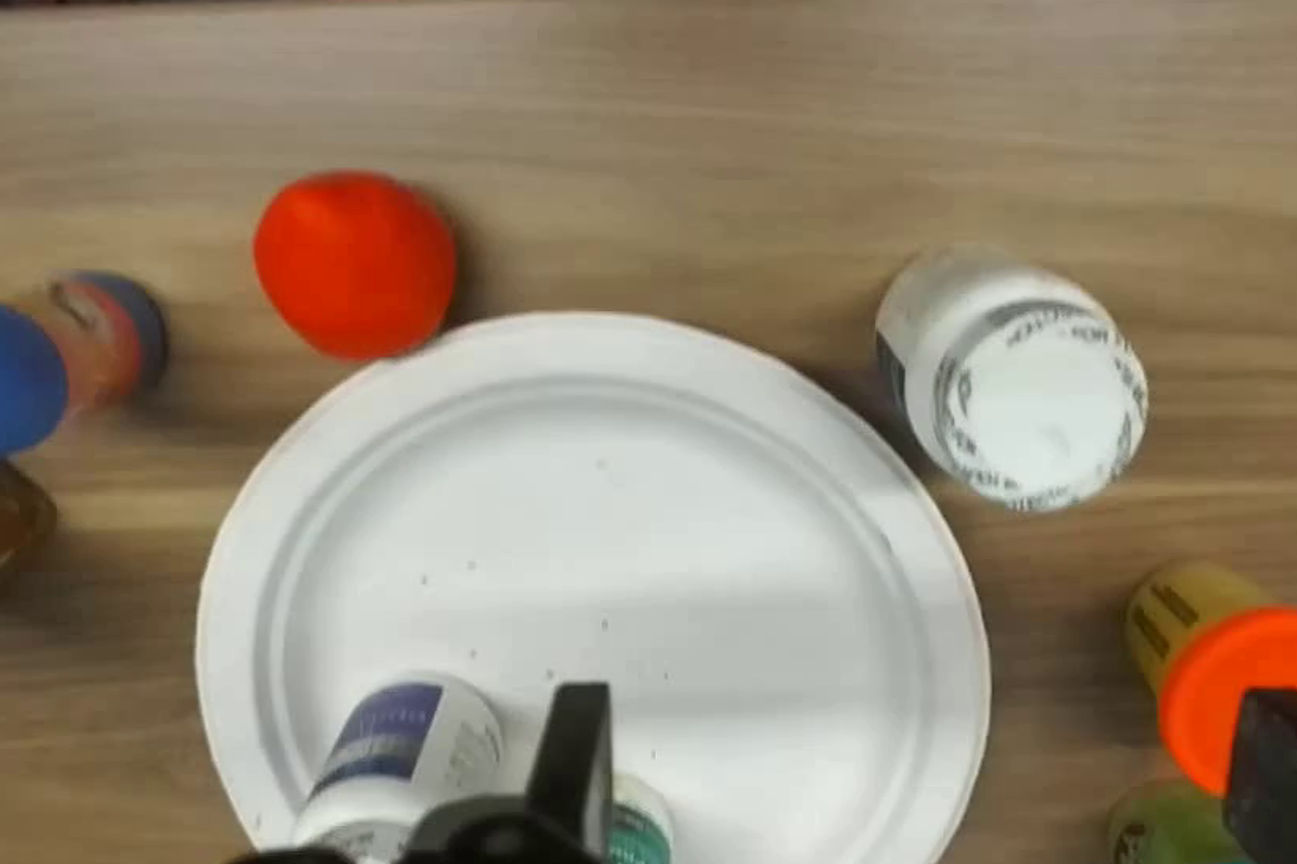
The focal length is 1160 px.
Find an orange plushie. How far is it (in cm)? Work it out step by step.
Position in the image: (356, 264)
Endpoints: (253, 266), (458, 266)
Size in the image = 458 - 253 = 205 px
Physical size: about 4.6 cm
Depth = focal length * physical size / size in the image = 1160 * 4.6 / 205 = 26.0 cm
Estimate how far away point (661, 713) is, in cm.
34.6
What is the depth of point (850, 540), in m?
0.313
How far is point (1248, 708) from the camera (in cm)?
15.4
